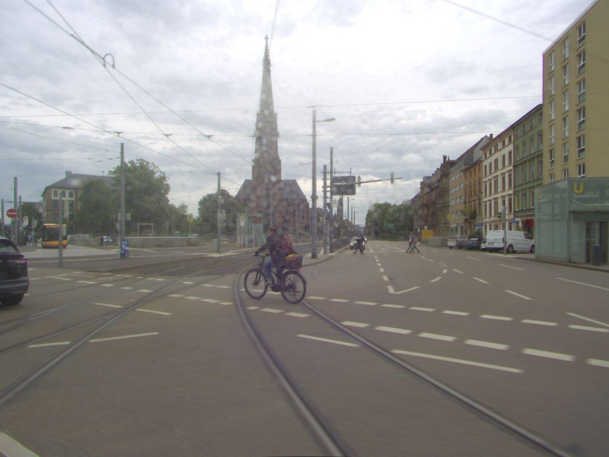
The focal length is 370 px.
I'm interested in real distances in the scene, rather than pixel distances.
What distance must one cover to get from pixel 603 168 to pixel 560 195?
20.0 meters

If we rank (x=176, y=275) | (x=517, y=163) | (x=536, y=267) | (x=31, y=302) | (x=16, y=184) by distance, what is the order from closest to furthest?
(x=31, y=302) < (x=176, y=275) < (x=536, y=267) < (x=16, y=184) < (x=517, y=163)

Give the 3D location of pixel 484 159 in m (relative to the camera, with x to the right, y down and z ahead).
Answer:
(32.63, -11.96, 67.90)

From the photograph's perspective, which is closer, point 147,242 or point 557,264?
point 557,264

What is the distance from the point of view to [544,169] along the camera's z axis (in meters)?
45.2

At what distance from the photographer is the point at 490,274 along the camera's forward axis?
14372mm

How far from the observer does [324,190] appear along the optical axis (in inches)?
1201

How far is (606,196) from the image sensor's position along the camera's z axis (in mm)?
18943

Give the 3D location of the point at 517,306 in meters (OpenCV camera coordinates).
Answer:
(4.47, 1.57, 7.81)

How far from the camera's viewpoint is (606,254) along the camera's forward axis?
1902 cm

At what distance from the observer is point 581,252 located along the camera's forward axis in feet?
62.6

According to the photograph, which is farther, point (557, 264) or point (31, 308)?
point (557, 264)

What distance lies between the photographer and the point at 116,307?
794 centimetres

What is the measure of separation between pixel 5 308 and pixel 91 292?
2326mm

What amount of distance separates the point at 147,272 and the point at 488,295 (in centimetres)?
1292

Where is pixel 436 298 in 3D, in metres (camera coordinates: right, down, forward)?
(3.15, 1.60, 8.89)

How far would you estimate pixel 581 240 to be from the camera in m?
19.1

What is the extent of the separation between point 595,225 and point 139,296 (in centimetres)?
2284

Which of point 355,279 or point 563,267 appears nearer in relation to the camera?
point 355,279

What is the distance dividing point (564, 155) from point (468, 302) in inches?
1664

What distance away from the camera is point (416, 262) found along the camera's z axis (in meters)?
20.1

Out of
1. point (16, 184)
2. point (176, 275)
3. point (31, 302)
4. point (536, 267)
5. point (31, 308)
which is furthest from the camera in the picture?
point (16, 184)

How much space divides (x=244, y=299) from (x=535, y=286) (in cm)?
835
